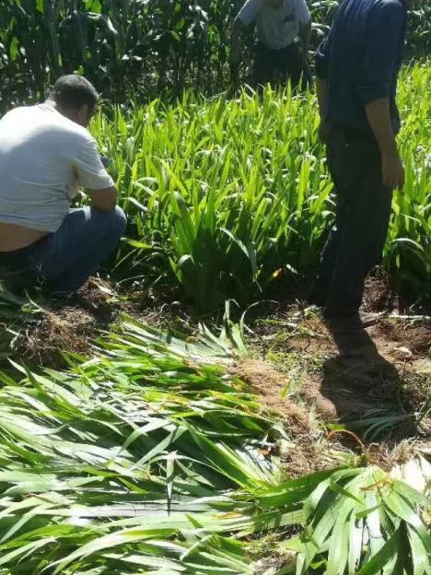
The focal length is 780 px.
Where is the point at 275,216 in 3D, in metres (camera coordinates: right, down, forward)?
(0.29, -0.34, 3.84)

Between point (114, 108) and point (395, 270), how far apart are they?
267 cm

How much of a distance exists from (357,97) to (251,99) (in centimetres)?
267

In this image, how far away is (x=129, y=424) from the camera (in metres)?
2.58

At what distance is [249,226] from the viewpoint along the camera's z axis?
376cm

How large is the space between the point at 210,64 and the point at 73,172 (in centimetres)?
549

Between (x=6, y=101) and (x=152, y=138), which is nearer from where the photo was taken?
(x=152, y=138)

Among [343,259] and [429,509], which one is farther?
[343,259]

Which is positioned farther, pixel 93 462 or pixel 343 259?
pixel 343 259

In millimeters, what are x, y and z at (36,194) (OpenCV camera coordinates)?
(-810, -413, 3611)

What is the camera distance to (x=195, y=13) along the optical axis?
827 centimetres

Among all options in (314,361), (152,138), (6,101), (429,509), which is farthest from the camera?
(6,101)

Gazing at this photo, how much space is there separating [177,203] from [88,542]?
1.94 metres

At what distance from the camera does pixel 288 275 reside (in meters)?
4.05

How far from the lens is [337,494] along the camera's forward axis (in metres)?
2.16

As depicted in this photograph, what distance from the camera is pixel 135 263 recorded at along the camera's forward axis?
3.93m

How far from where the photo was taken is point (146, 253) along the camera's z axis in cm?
397

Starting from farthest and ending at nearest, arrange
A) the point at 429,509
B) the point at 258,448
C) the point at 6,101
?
the point at 6,101, the point at 258,448, the point at 429,509

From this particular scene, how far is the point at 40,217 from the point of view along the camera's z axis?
3.66 meters

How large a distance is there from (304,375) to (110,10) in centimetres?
510

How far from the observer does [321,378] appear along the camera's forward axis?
3245 millimetres

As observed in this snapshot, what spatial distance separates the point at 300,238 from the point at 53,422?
1.79 metres

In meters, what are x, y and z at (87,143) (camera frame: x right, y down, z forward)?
(-0.57, -0.64, 3.60)
